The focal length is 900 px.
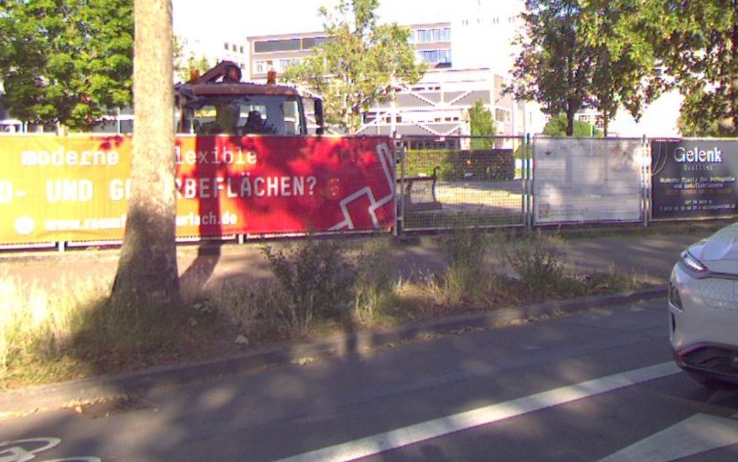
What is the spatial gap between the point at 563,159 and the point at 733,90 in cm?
925

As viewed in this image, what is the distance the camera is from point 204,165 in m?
12.9

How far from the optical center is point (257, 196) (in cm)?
1351

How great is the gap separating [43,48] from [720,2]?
2207 centimetres

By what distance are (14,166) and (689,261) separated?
916 centimetres

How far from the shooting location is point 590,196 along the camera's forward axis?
16024 millimetres

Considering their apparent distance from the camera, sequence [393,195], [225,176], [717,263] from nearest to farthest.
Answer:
[717,263] → [225,176] → [393,195]

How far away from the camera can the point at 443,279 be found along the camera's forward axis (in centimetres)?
979

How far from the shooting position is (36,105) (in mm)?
31020

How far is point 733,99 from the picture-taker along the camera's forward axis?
2269 cm

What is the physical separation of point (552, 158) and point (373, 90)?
24350 millimetres

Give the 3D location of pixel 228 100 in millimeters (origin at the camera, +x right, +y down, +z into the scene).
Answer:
(-2443, -2166, 15396)

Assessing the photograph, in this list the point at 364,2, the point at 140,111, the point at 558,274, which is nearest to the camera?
the point at 140,111

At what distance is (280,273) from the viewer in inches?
322

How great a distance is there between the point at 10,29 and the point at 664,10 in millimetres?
24266

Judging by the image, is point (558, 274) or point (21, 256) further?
point (21, 256)

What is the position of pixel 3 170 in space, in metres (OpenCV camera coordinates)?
(-4.87, -0.78, 11.82)

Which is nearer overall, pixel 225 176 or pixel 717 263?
pixel 717 263

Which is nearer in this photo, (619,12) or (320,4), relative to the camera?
(619,12)

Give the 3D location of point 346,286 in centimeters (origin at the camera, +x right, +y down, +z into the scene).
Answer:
(-22, 50, 888)

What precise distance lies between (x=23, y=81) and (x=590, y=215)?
24.0 metres

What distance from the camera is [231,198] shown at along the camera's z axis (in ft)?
43.2

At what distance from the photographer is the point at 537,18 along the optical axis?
108 ft
